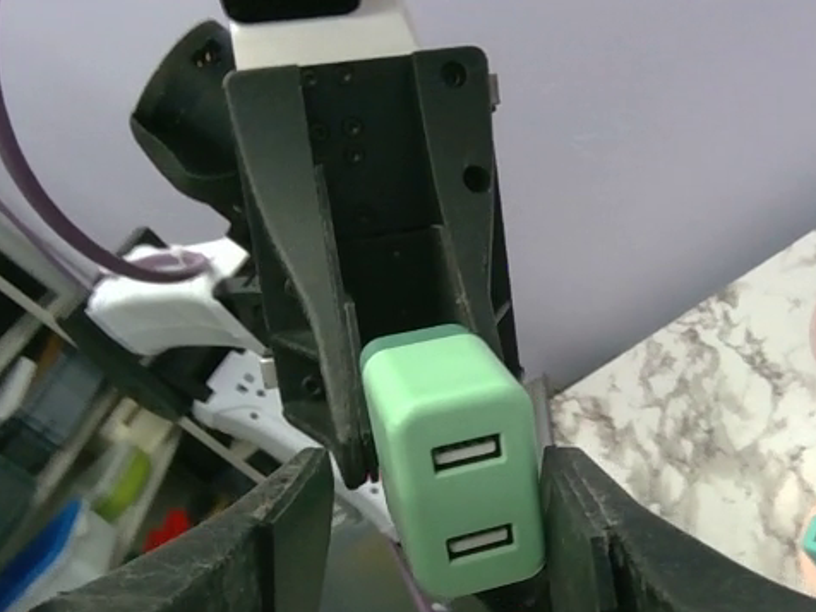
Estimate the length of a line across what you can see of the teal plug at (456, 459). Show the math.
Physical size ≈ 2.8 cm
Edge pixels: (380, 474), (538, 444)
Size in the image = √((538 − 380)² + (474 − 444)²) = 161 px
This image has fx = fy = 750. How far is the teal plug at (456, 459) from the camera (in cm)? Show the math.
Distance = focal length × physical size ÷ size in the image = 750 × 2.8 ÷ 161 = 13.0 cm
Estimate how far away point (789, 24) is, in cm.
66.9
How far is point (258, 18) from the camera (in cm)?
22.0
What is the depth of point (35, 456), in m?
2.229
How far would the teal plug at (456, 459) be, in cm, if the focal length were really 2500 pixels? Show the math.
Distance = focal length × physical size ÷ size in the image = 2500 × 2.8 ÷ 161 = 43.5 cm
